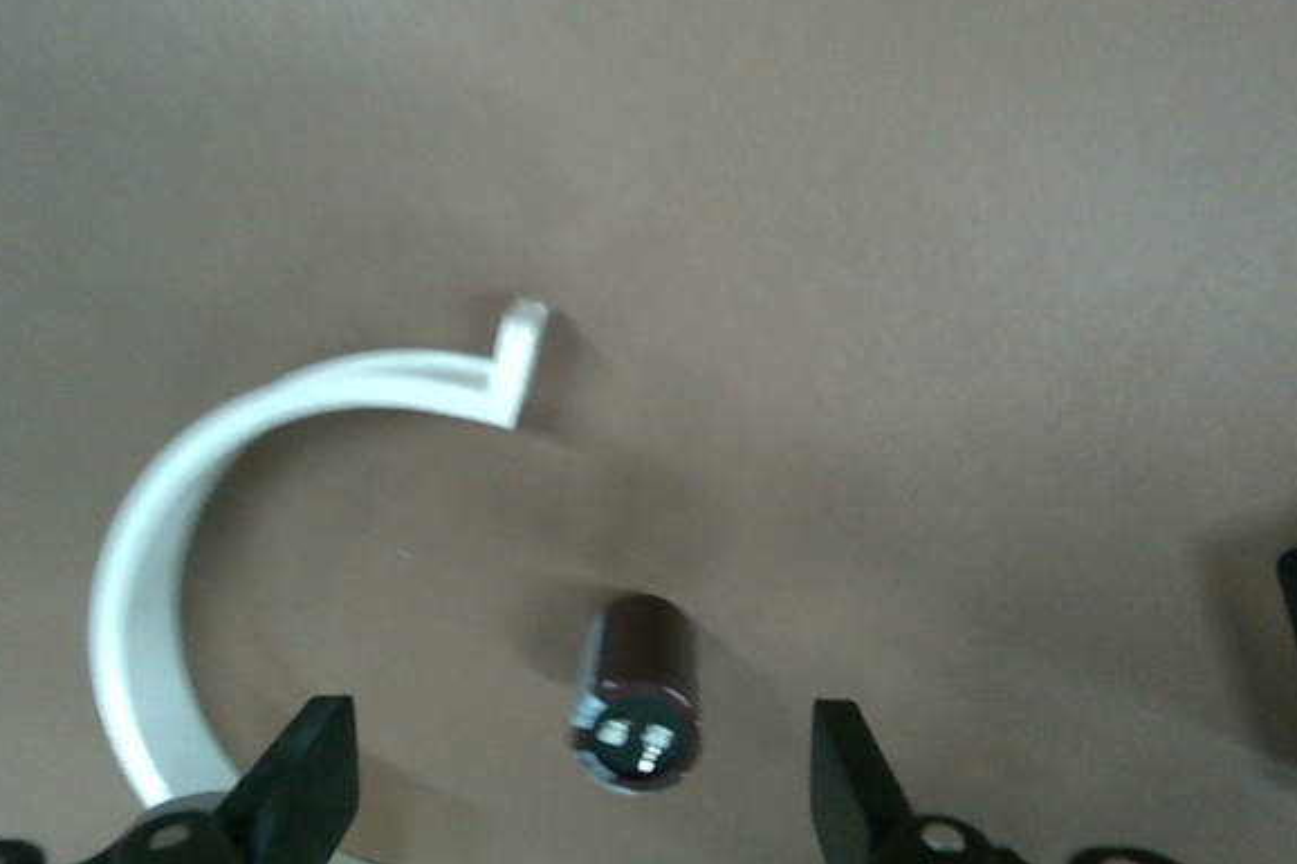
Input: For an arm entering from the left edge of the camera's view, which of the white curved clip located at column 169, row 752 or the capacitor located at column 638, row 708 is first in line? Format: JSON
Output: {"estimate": "the white curved clip"}
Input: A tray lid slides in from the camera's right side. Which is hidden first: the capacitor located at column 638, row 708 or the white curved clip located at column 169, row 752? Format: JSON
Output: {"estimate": "the capacitor"}
